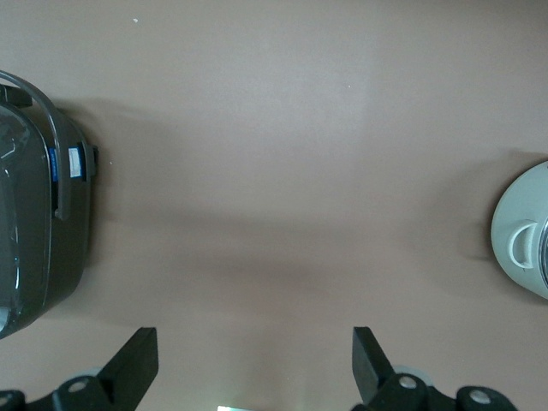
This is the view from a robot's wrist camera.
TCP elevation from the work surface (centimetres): 44.6
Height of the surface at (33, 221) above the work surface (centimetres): 15.9
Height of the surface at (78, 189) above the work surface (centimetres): 8.1
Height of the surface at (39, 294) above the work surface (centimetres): 14.8
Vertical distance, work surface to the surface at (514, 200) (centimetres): 5.7
